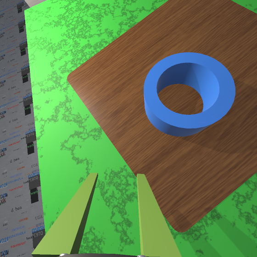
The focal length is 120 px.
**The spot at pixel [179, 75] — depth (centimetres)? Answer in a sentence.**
In this image, the depth of the spot at pixel [179, 75] is roughly 19.7cm.

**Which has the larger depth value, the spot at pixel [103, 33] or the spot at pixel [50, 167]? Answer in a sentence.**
Seen from the camera, of the spot at pixel [103, 33] and the spot at pixel [50, 167] the further one is the spot at pixel [103, 33].

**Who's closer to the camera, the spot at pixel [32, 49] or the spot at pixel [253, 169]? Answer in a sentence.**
Of the spot at pixel [32, 49] and the spot at pixel [253, 169], the lower depth value goes to the spot at pixel [253, 169].

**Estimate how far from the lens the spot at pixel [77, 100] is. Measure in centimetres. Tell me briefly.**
The spot at pixel [77, 100] sits 24.2cm from the camera.

